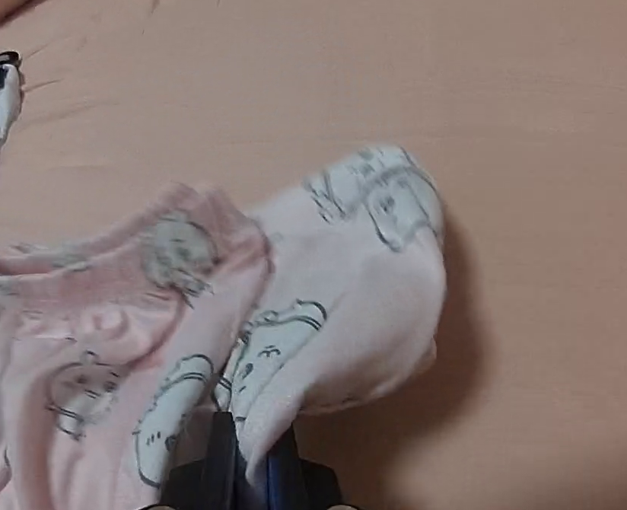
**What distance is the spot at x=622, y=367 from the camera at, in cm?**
Roughly 11.5 cm from the viewpoint.

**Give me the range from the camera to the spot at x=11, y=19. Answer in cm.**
About 64.6 cm from the camera.

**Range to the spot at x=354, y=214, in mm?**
That's 145 mm.

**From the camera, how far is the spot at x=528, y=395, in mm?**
It's 123 mm away.

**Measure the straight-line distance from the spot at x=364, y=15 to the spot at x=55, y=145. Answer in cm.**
They're about 22.8 cm apart.

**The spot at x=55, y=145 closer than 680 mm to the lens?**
Yep

